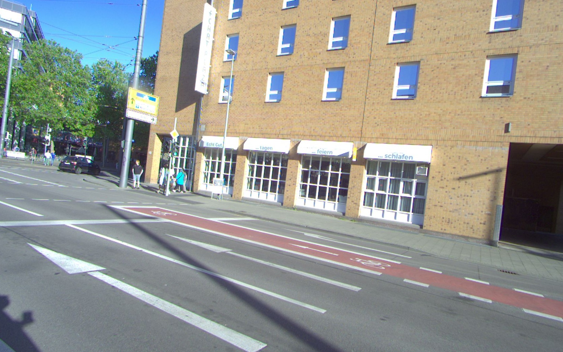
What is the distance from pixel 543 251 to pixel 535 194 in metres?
16.2

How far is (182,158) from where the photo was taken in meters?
24.7

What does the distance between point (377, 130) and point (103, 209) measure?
12.8 metres

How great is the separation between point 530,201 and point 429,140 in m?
14.8

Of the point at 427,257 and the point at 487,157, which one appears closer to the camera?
the point at 427,257

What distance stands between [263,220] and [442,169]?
8515 mm

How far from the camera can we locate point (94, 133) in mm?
47652

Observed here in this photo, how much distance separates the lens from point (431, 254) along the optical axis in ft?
36.0

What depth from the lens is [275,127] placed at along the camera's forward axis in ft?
66.3

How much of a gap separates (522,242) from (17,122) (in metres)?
87.3

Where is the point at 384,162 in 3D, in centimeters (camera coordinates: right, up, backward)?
(528, 67, -1706)

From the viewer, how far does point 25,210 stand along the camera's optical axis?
8.77m

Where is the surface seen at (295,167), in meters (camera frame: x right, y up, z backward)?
(0.78, 0.50, -19.33)

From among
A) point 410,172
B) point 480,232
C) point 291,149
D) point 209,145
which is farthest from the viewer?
point 209,145

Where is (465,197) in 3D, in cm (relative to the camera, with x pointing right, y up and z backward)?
(817, -93, -1474)

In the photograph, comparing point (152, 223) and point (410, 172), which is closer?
point (152, 223)

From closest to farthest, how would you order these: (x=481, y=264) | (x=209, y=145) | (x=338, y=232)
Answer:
(x=481, y=264) → (x=338, y=232) → (x=209, y=145)

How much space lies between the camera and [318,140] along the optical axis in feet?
61.2

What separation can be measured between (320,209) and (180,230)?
1069cm

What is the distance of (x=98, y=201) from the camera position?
13256 millimetres

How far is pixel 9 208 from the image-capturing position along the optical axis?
8.72 m

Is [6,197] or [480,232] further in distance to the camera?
[480,232]

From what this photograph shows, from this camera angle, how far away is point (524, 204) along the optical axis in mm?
24677
